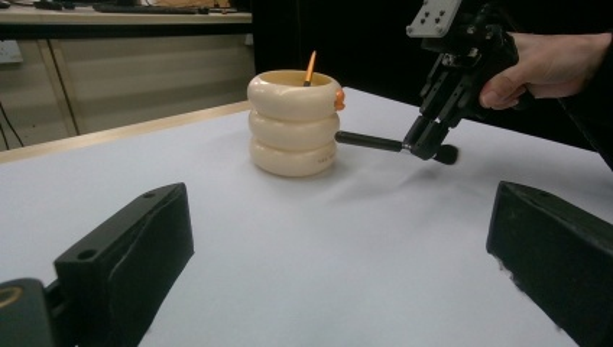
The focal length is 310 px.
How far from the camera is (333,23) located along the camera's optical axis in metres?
1.26

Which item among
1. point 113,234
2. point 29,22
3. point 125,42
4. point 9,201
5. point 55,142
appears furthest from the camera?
point 125,42

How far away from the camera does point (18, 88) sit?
3.668 ft

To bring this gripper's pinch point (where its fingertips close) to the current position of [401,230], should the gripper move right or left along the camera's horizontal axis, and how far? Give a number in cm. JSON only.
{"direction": "right", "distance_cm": 7.4}

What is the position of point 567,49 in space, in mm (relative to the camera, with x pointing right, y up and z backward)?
(237, 113, -283)

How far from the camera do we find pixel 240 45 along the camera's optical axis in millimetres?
1770

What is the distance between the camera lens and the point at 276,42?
1450 millimetres

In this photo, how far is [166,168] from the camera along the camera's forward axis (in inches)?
13.69

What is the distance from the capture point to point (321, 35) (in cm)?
134.8

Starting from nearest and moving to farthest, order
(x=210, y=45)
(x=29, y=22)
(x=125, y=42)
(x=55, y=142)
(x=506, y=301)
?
(x=506, y=301)
(x=55, y=142)
(x=29, y=22)
(x=125, y=42)
(x=210, y=45)

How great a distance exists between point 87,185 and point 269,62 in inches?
51.34

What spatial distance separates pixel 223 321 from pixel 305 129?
192 mm

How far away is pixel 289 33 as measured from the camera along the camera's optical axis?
1.45 metres

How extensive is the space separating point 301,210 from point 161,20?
111.6 centimetres

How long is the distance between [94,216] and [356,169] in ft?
0.88

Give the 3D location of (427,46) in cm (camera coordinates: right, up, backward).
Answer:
(11.6, 12.2, -30.1)

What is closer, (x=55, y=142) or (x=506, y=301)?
(x=506, y=301)

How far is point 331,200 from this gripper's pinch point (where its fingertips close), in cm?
20.2

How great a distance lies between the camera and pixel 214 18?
1.35 m

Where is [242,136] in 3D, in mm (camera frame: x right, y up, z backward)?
(-90, 52, -438)

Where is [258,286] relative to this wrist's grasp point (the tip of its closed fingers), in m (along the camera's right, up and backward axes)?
(-0.043, -0.070, -0.101)

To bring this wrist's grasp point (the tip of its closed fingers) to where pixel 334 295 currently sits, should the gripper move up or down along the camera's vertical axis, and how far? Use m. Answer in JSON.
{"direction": "down", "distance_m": 0.075}

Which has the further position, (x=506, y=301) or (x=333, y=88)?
(x=333, y=88)

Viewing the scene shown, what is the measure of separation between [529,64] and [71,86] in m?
1.51

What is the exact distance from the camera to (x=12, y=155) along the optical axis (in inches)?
15.42

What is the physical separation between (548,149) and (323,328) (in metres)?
0.46

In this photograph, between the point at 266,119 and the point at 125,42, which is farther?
the point at 125,42
